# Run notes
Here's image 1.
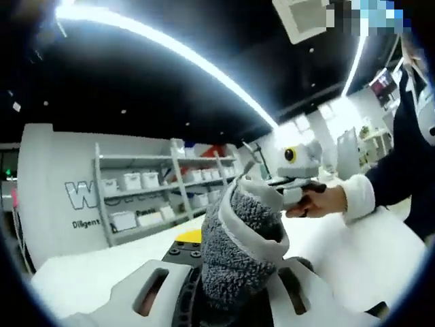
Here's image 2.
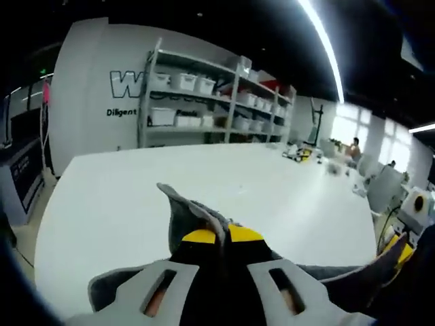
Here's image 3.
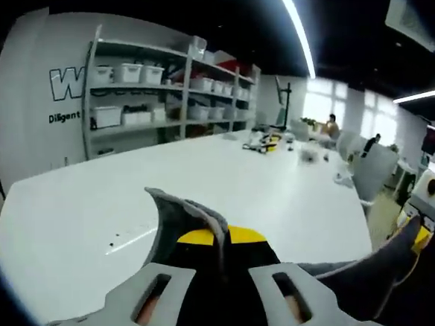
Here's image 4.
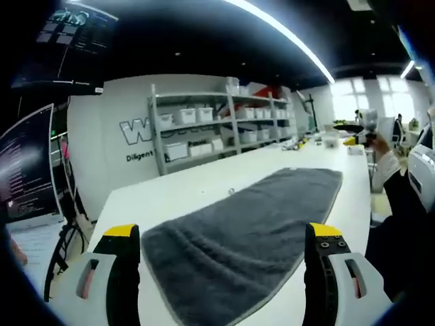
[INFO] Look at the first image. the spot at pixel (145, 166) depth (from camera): 2.6 metres
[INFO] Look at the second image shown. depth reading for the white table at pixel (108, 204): 0.3 metres
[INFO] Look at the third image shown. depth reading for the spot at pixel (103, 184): 0.5 metres
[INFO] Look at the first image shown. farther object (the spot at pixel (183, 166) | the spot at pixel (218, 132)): the spot at pixel (218, 132)
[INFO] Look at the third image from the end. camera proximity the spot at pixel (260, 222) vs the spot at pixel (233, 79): the spot at pixel (260, 222)
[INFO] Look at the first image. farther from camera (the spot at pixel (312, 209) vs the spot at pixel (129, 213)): the spot at pixel (129, 213)
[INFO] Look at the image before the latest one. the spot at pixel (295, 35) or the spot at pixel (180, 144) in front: the spot at pixel (180, 144)
